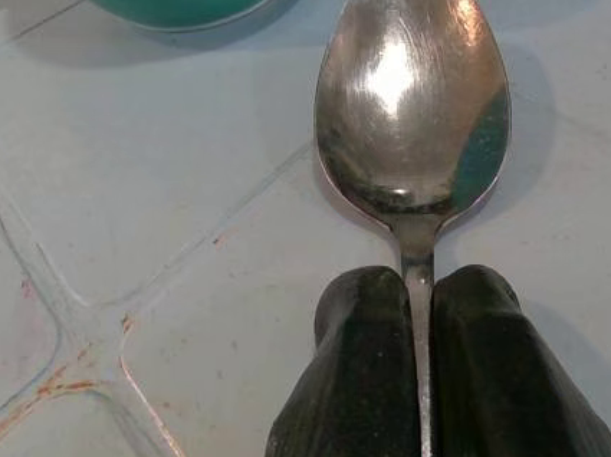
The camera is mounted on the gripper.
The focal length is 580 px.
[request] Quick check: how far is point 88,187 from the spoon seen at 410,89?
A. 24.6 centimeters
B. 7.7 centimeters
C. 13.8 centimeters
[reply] B
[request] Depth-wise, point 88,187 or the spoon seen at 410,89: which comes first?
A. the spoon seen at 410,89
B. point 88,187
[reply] A
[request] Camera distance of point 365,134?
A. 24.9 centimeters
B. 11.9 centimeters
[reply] B
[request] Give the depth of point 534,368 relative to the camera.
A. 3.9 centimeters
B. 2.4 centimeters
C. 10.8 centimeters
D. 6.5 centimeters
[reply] D
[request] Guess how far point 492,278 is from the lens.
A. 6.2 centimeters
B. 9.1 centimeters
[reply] B
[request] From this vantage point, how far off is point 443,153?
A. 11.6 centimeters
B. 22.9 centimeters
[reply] A
